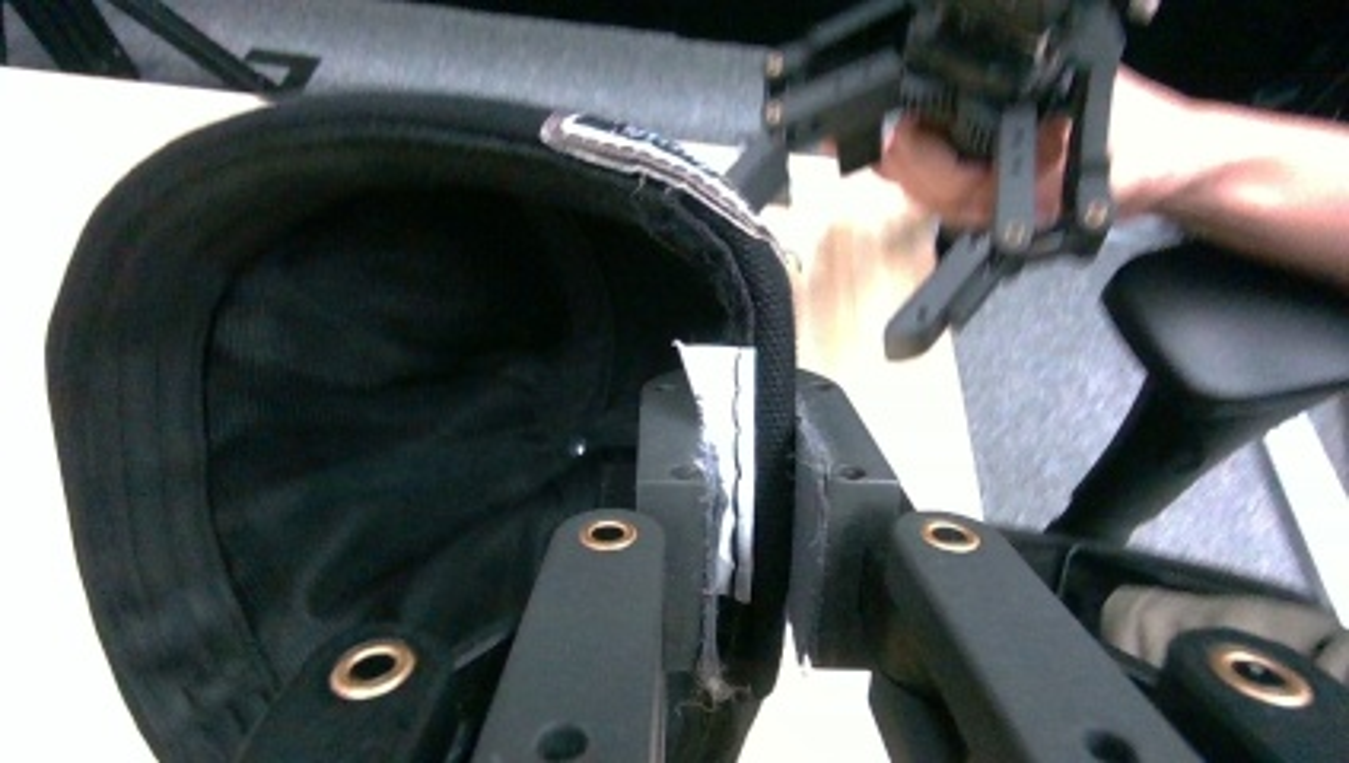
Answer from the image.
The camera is two hundred fifty-one millimetres above the table.
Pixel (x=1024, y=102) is one hundred twenty-four millimetres above the table.
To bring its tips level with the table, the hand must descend one hundred fifty-one millimetres.
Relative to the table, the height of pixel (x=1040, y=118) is one hundred twenty millimetres.
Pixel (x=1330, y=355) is twenty millimetres above the table.
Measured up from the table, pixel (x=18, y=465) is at zero millimetres.
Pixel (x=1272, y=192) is sixty-six millimetres above the table.
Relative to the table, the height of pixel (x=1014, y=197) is one hundred fourteen millimetres.
